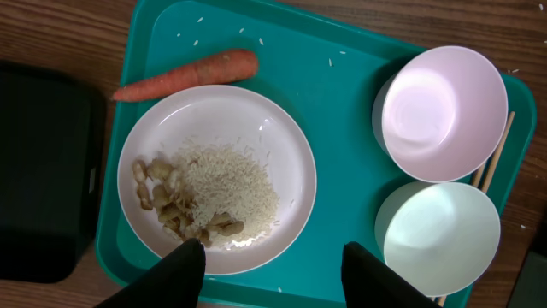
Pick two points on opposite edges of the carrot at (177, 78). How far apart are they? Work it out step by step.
Real span: about 12.6 cm
Opposite edges: (113, 95), (256, 59)
Apparent span = sqrt((256 - 113)^2 + (95 - 59)^2) = 147 px
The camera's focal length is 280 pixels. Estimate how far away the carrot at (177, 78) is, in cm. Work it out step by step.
Distance = focal length * real span / apparent span = 280 * 12.6 / 147 = 24.0 cm
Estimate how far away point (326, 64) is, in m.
0.27
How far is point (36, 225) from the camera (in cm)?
27.0
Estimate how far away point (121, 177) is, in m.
0.25
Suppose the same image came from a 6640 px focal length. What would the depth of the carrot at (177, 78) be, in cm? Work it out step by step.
Distance = focal length * real span / apparent span = 6640 * 12.6 / 147 = 569.1 cm
